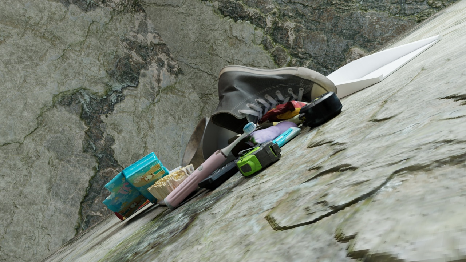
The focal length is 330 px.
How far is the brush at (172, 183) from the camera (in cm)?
76.9
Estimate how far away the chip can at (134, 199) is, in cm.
114.8
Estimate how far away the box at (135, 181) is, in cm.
91.1
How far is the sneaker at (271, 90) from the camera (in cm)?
64.1
